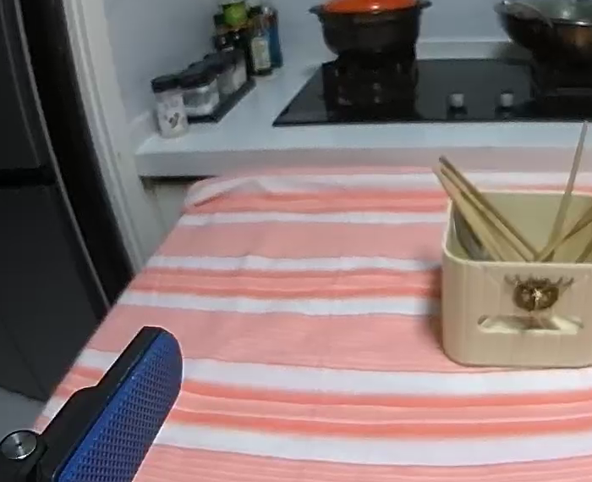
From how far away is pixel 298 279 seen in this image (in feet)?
2.081

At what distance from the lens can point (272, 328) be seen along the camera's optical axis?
0.567m

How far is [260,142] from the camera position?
883mm

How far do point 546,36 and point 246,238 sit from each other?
636 millimetres

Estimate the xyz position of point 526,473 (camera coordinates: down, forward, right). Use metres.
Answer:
(0.193, 0.361, 0.174)

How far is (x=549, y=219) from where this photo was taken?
0.490m

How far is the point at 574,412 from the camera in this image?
0.395 m

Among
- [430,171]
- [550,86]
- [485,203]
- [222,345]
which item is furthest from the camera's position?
[550,86]

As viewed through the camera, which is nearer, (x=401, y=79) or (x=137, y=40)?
(x=137, y=40)

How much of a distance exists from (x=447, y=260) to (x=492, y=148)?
1.288 ft

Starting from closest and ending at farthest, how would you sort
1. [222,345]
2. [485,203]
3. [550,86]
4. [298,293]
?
[485,203], [222,345], [298,293], [550,86]

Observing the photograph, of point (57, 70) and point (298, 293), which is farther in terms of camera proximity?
point (57, 70)

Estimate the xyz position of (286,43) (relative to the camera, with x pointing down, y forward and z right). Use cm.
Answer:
(-52.2, 133.1, -3.8)

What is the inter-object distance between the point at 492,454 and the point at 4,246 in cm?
112.4

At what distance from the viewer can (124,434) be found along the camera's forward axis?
0.093 metres

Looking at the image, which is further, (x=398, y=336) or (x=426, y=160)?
(x=426, y=160)

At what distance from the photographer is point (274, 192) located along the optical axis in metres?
0.813

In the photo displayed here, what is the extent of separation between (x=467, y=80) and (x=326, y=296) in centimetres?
67.0

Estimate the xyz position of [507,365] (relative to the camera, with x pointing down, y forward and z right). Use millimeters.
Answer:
(123, 460, 196)

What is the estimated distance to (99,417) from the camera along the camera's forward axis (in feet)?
0.286

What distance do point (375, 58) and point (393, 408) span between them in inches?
29.49

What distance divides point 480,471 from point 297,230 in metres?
0.428

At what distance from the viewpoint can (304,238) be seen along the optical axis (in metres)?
0.708
